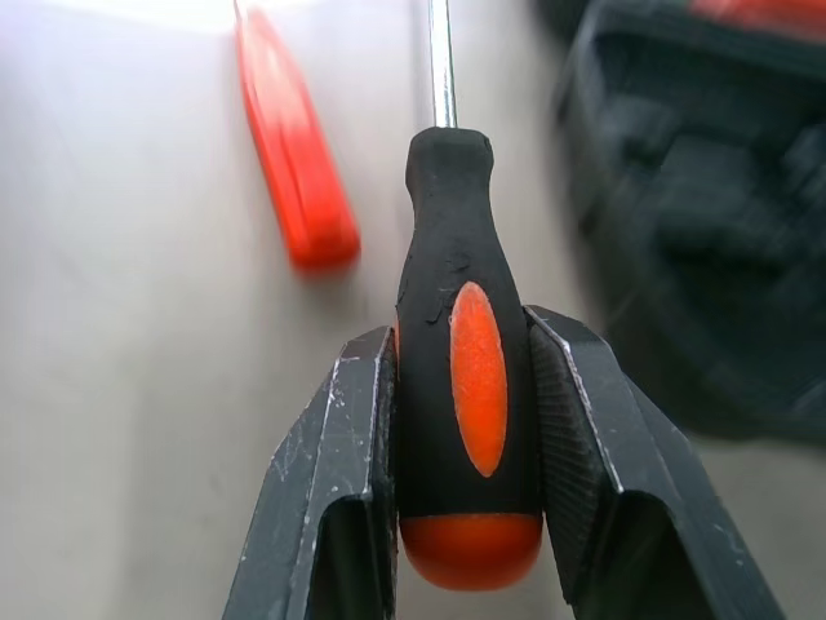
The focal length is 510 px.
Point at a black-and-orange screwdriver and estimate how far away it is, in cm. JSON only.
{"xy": [466, 386], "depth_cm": 7.6}
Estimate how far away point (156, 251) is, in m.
0.119
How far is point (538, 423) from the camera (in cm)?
7.8
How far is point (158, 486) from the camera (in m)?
0.096
